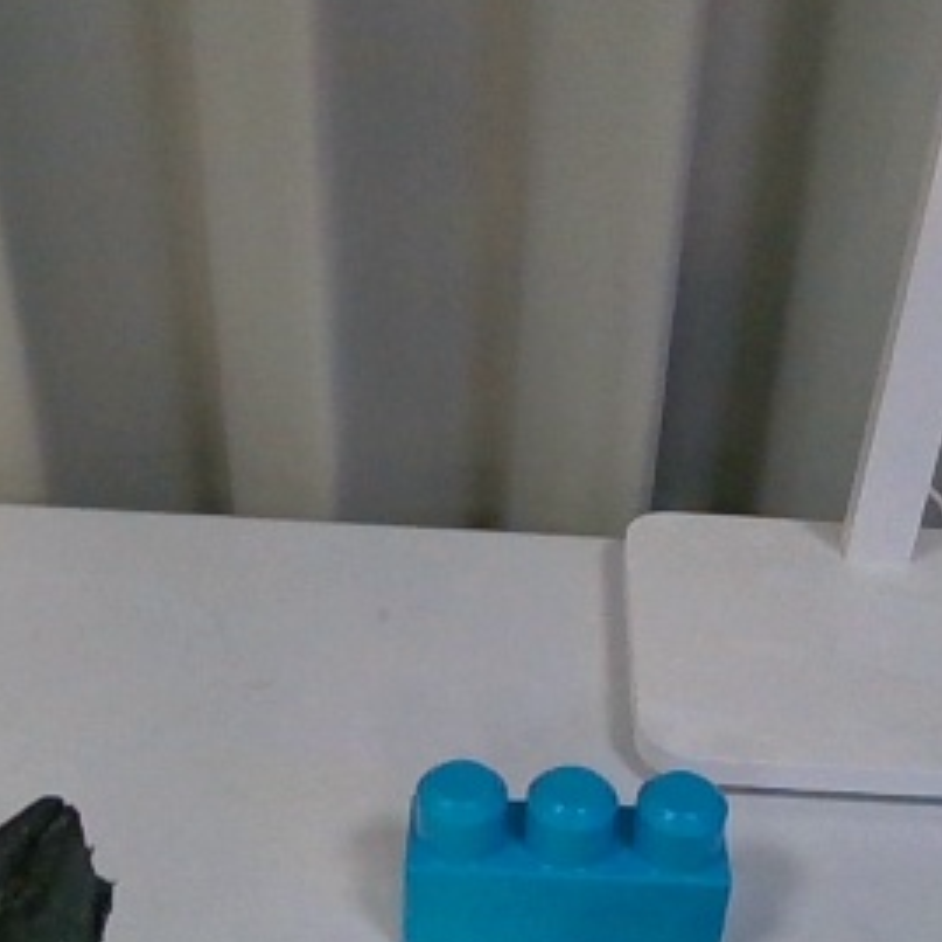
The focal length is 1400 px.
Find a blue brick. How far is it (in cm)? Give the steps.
Pixel: (548, 877)
Endpoints: (408, 856), (730, 872)
Apparent size = √((730 − 408)² + (872 − 856)²) = 322 px
Real size ≈ 9.4 cm
Depth = focal length × real size ÷ apparent size = 1400 × 9.4 ÷ 322 = 40.9 cm
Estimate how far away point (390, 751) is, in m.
0.516
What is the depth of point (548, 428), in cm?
66.0
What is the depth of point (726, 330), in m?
0.657
